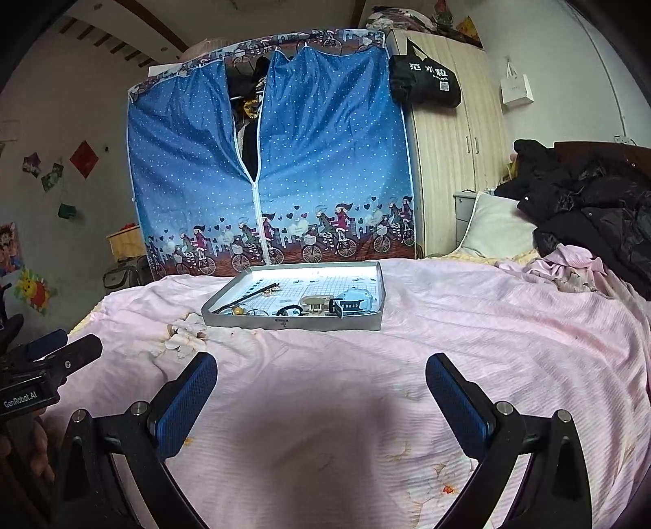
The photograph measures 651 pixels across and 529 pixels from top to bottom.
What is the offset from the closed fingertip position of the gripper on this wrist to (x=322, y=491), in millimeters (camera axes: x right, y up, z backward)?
(0, -134, -23)

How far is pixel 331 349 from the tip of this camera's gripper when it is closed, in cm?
23.4

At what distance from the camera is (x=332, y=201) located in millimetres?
1125

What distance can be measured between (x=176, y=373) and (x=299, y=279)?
380mm

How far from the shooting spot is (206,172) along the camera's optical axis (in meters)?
1.074

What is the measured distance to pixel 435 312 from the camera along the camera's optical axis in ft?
1.287

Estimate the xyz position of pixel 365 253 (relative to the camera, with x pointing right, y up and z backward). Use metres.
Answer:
(0.221, 0.150, -1.238)

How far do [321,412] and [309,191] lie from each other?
1.033 m

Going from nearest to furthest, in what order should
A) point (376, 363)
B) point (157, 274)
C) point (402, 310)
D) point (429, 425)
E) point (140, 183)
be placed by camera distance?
point (429, 425) → point (376, 363) → point (402, 310) → point (140, 183) → point (157, 274)

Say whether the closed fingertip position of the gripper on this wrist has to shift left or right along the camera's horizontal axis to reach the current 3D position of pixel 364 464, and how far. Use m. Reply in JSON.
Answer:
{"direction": "right", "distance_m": 0.037}

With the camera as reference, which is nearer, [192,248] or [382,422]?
[382,422]

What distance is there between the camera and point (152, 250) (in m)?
1.211

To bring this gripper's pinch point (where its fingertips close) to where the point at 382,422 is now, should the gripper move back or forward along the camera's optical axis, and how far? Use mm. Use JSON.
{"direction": "forward", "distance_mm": 89}

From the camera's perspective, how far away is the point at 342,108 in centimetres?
99.1

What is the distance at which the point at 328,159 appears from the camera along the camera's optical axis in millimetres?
1060

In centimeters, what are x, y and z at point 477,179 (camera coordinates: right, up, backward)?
(89.8, 59.9, -114.5)

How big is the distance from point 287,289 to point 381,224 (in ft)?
2.551

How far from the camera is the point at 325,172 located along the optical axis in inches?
42.54

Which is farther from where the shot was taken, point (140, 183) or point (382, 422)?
point (140, 183)

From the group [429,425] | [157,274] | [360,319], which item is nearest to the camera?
[429,425]

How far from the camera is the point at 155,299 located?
545 mm

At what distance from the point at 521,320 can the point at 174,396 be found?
42.4 cm

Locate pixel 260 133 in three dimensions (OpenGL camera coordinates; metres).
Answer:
(-0.295, 0.724, -1.023)

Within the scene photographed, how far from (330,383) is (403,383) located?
0.090 metres

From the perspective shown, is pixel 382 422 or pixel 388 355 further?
pixel 388 355

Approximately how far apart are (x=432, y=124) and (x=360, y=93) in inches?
16.69

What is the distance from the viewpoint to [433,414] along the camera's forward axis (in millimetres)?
214
